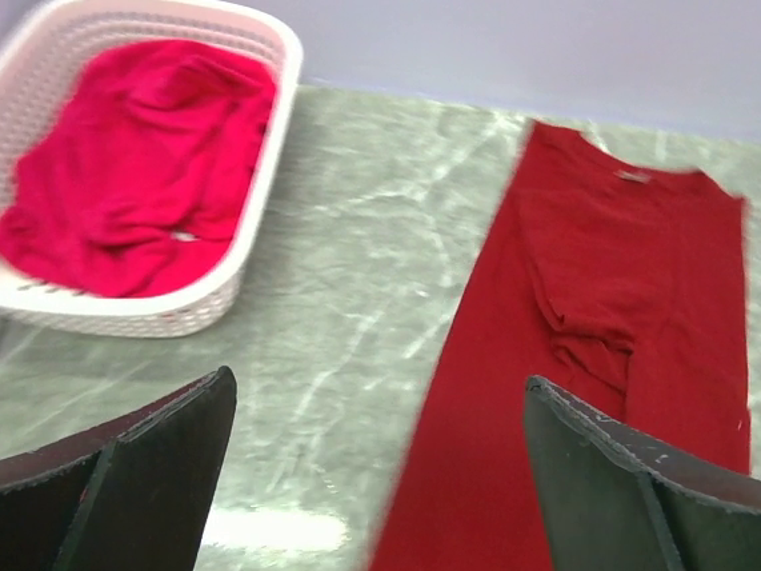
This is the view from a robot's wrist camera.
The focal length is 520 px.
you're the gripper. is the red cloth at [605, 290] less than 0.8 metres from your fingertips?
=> yes
